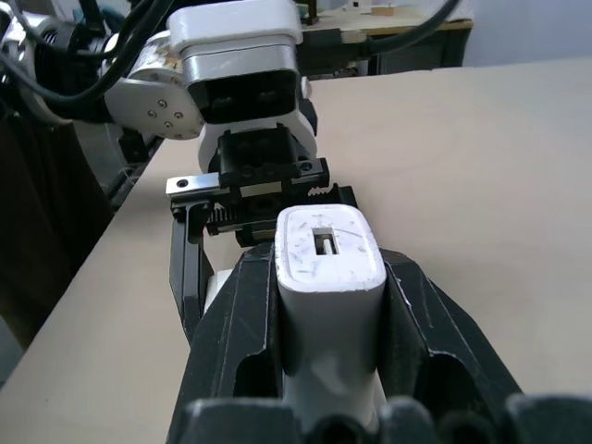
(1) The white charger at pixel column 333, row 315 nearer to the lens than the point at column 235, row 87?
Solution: yep
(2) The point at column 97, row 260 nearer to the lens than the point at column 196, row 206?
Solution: nope
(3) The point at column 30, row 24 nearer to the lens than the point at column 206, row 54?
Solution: nope
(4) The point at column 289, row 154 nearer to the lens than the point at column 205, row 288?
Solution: nope
